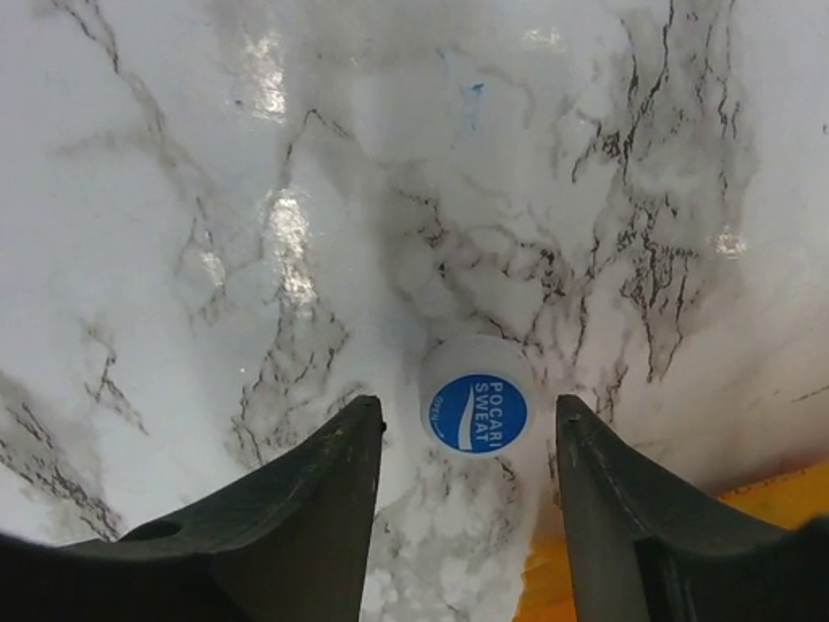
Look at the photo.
Operator: What width must the gripper clear to close on the white cap? I need it in centimetres. Round it.
Robot: About 3 centimetres.
Operator: what depth is the marble at
I need it in centimetres. Round it.
Robot: About 15 centimetres.
Operator: What's the depth of the white cap in this frame? I need it in centimetres. Round it.
Robot: About 15 centimetres.
